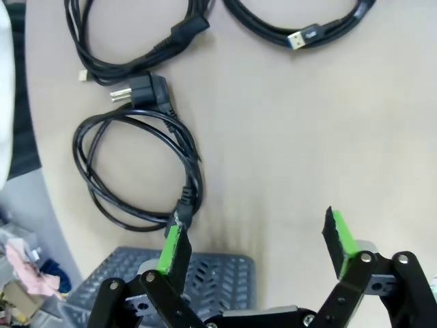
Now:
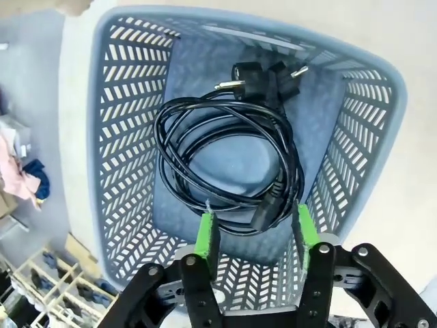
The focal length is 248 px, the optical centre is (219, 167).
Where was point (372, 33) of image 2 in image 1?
[266, 215]
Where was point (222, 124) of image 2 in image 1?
hidden
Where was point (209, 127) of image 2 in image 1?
hidden
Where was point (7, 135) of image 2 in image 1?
[16, 245]
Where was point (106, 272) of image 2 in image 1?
out of view
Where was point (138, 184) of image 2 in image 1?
out of view
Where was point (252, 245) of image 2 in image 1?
out of view
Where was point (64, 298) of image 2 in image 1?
out of view
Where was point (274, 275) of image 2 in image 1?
out of view
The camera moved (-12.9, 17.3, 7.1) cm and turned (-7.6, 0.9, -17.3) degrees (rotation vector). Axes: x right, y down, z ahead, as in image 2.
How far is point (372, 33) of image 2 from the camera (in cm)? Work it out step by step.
Same point in image 1: (266, 215)
Lens distortion: too large to triangulate
Estimated depth: about 20.1 cm
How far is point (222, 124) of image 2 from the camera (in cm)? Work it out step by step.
Same point in image 1: hidden, so can't triangulate
Estimated depth: about 28.3 cm
